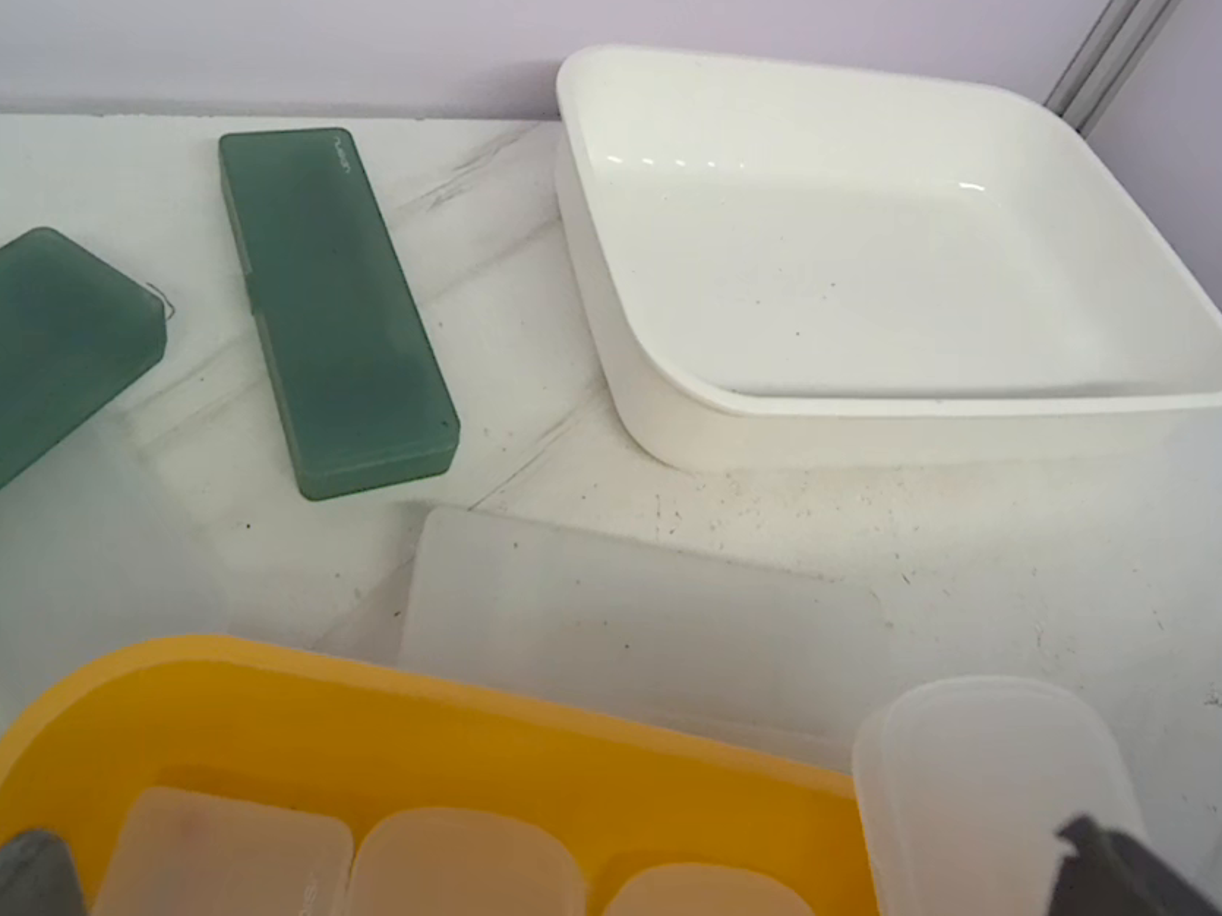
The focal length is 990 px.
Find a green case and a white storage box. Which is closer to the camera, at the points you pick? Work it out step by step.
Green case: pixel (368, 411), depth ≈ 41.6 cm
White storage box: pixel (875, 272), depth ≈ 59.9 cm
Depths: 41.6 < 59.9
Closer: green case
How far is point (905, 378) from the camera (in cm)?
54.5
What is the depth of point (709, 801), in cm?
31.3
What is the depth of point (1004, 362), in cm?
57.8
